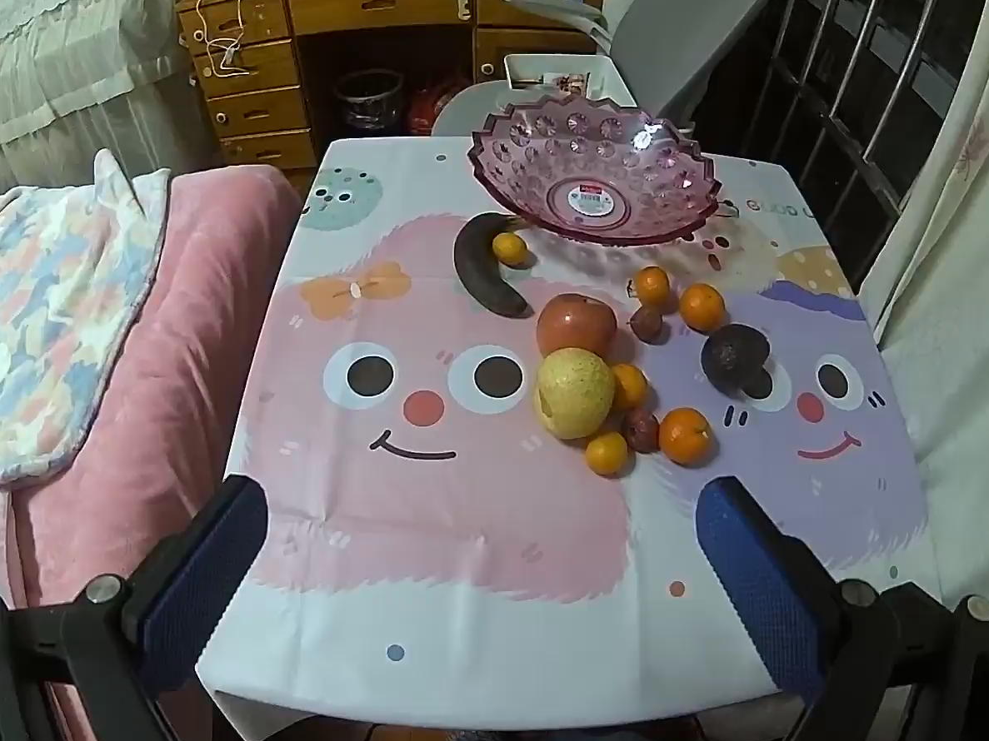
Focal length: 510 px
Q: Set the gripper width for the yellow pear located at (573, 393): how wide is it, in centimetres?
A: 6 centimetres
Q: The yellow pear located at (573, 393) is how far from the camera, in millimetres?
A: 361 millimetres
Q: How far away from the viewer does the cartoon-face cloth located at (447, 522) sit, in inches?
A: 15 inches
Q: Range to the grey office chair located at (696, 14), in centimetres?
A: 68 centimetres
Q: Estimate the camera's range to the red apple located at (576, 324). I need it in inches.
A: 16 inches
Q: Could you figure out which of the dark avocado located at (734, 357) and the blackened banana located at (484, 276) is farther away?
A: the blackened banana
